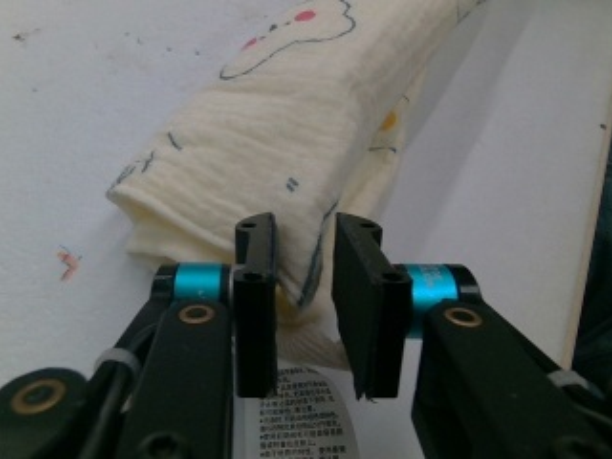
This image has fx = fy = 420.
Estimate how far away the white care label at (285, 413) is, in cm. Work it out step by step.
Physical size ≈ 2.8 cm
Edge pixels: (245, 413), (347, 413)
Apparent size = 347 − 245 = 102 px
Distance from the camera = focal length × physical size / apparent size = 420 × 2.8 / 102 = 11.5 cm
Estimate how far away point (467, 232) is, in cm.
14.9
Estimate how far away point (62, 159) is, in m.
0.16
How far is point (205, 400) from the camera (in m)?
0.05
